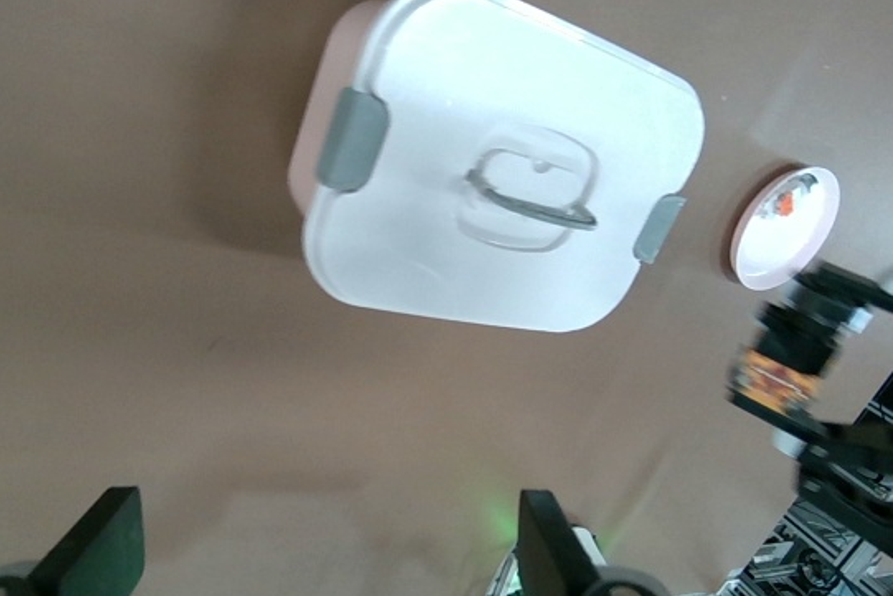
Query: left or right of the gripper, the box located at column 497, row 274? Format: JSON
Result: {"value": "right"}
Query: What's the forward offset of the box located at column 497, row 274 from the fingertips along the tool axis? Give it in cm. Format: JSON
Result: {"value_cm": 36}
